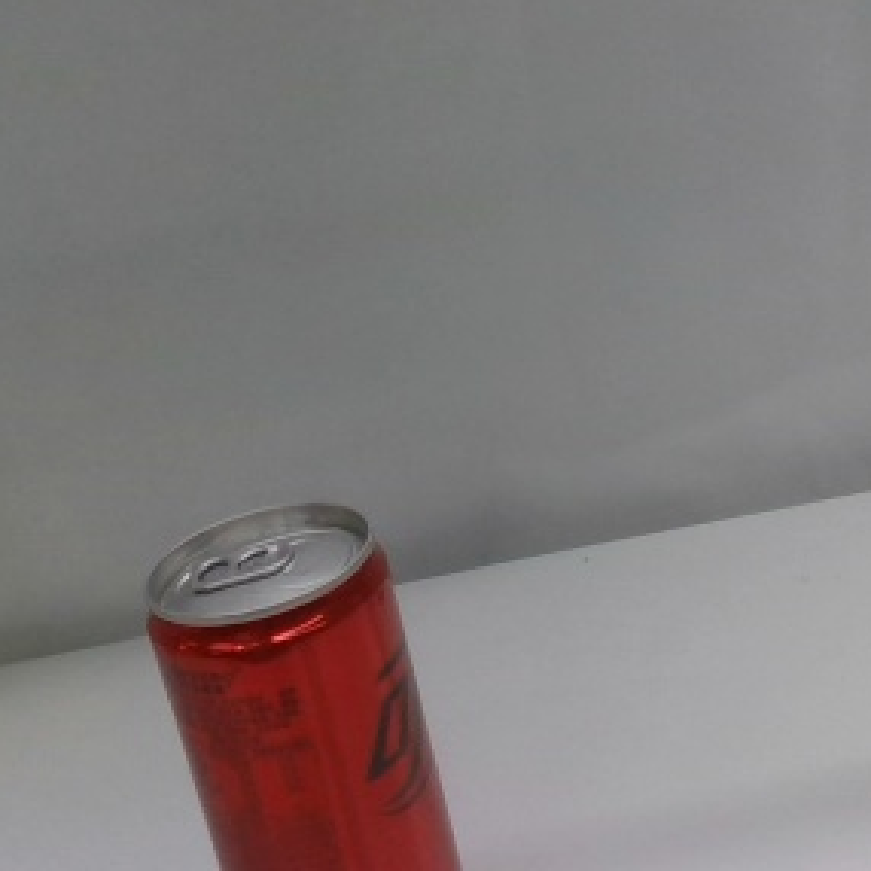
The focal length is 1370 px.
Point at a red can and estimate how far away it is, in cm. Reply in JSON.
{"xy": [275, 607], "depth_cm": 29.6}
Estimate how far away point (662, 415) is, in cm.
62.8
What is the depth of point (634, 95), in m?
0.581
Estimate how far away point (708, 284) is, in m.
0.611
